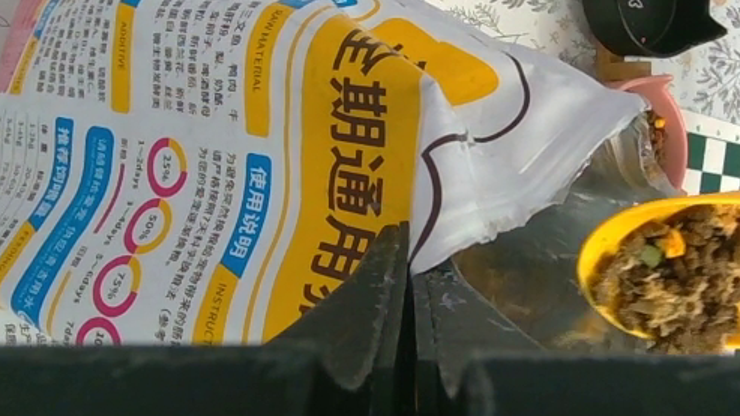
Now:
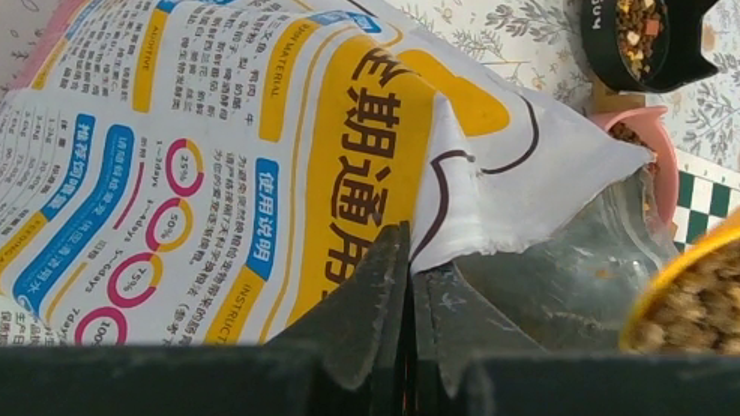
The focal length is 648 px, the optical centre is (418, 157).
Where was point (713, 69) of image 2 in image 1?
[722, 30]
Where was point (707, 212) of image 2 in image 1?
[720, 172]
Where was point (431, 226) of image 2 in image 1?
moved
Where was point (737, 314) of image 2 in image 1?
hidden
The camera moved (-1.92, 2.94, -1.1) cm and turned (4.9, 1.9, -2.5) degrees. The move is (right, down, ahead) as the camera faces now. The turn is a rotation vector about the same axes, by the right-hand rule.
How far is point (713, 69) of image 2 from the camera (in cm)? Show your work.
In image 1: (722, 30)
Lens distortion: small
With the camera's turn undone = (722, 30) rotated by (-4.9, -1.9, 2.5) degrees = (697, 101)
Shift in y = 101 - 69 = 32 px
Pixels from centre = 101 - 157 = -56 px
Depth = (focal length × move down - pixels from centre × move ahead) / shift = (648 × 2.94 - (-56) × (-1.1)) / 32 = (1905.12 - 61.6) / 32 = 1843.52 / 32 = 57.6 cm
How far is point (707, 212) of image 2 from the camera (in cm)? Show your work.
In image 1: (720, 172)
Lens distortion: small
With the camera's turn undone = (720, 172) rotated by (-4.9, -1.9, 2.5) degrees = (694, 240)
Shift in y = 240 - 212 = 28 px
Pixels from centre = 240 - 157 = 83 px
Depth = (focal length × move down - pixels from centre × move ahead) / shift = (648 × 2.94 - 83 × (-1.1)) / 28 = (1905.12 - (-91.3)) / 28 = 1996.42 / 28 = 71.3 cm
